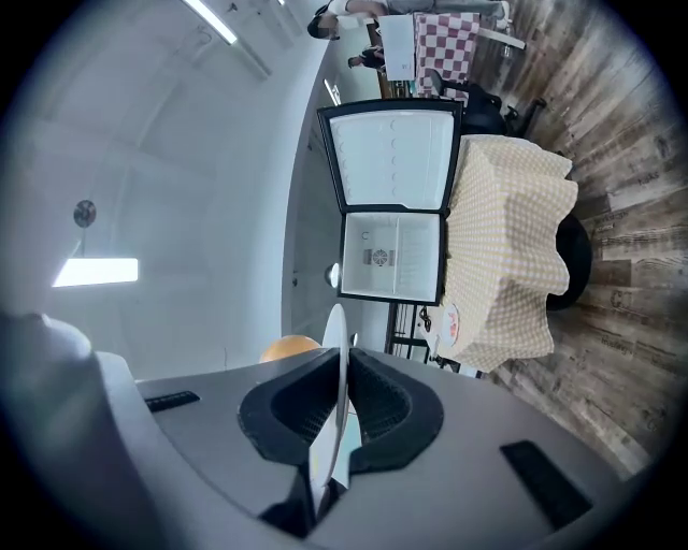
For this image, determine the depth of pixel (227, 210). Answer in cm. 205.6 centimetres
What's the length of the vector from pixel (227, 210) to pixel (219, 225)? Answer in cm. 26.5 centimetres
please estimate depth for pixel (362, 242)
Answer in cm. 94.7 centimetres
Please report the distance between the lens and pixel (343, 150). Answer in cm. 50.6 centimetres
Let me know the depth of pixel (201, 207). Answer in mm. 1996 millimetres
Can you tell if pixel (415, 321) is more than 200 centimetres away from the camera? nope
